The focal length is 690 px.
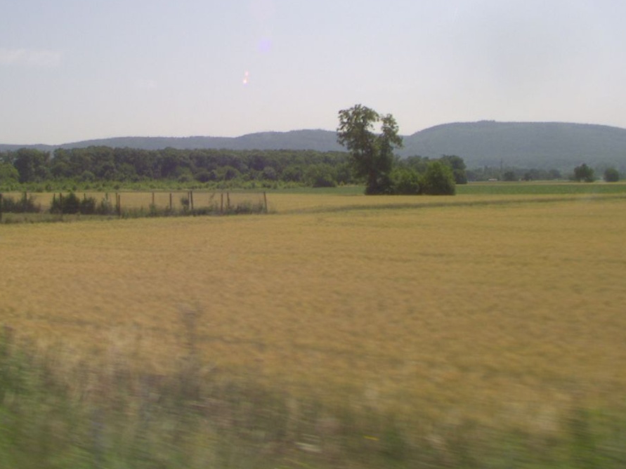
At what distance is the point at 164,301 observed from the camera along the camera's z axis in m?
12.0

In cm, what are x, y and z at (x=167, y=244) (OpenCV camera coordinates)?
(-509, 35, 2362)

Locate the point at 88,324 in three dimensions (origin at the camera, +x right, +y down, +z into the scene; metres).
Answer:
(-3.36, 1.31, 10.03)

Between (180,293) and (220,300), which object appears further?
(180,293)

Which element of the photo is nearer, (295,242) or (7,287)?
(7,287)

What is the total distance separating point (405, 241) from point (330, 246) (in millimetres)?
2953

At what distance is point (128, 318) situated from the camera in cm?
994

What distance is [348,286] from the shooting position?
13.7 m

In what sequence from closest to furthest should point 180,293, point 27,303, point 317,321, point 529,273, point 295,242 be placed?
point 317,321
point 27,303
point 180,293
point 529,273
point 295,242

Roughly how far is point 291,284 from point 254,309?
7.19 ft

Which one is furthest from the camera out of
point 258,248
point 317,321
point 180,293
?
point 258,248

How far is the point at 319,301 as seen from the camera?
11655 millimetres

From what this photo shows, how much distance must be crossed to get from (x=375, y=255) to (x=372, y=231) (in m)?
9.47

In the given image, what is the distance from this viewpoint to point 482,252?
2082 centimetres

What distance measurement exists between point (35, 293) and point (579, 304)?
9590 mm

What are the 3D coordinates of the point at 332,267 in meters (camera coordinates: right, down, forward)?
(0.44, 0.77, 17.23)

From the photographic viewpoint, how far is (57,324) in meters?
9.15

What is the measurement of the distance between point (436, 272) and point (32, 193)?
49.4 m

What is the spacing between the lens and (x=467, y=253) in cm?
2037

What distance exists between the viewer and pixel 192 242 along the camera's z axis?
24.8 metres

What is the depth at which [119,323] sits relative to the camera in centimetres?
980

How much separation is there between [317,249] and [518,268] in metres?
7.23

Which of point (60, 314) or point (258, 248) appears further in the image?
point (258, 248)
